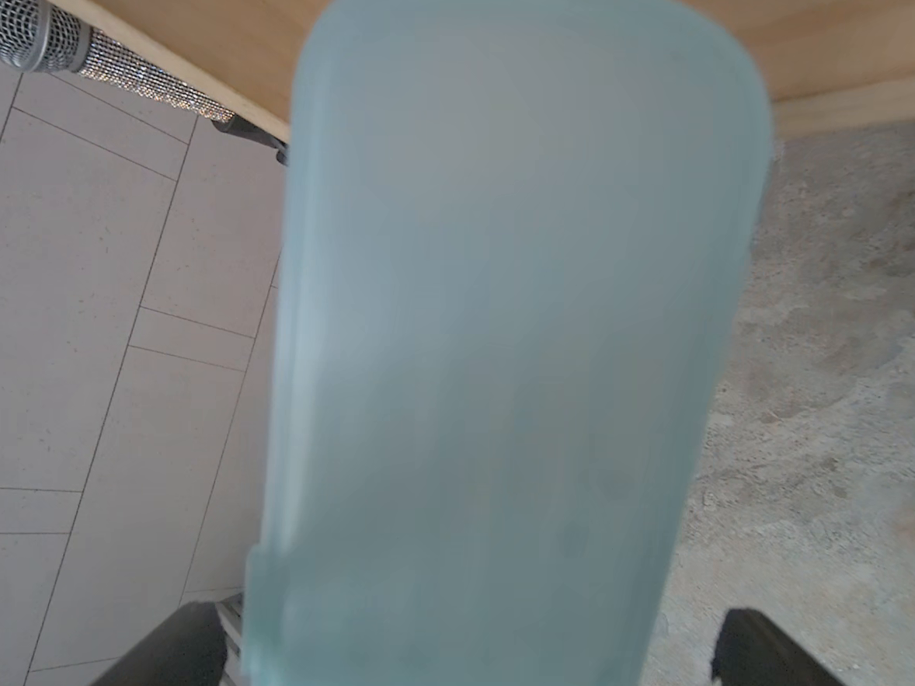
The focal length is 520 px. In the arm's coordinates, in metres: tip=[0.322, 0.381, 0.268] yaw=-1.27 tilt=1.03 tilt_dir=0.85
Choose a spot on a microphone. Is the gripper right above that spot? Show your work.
Microphone: at (10, 19)
Going straight down, the gripper lands at: (786, 574)
Gap right in the image ≈ -0.214 m
Gap up in the image ≈ 0.229 m
Image right, in the arm's axes = (cos(yaw), sin(yaw)) = (cos(-1.27), sin(-1.27)) = (0.296, -0.955)
Image up, in the arm's axes = (-sin(yaw), cos(yaw)) = (0.955, 0.296)
Move = gap right · image right + gap up · image up = -0.214 · (0.296, -0.955) + 0.229 · (0.955, 0.296) = (0.155, 0.272) m
Target = tip + move = (0.322, 0.381) + (0.155, 0.272) = (0.477, 0.653) m
Distance to move = √(0.155² + 0.272²) = 0.313 m
Lined up (within 0.02 m)? 0.313 ≥ 0.02, so no
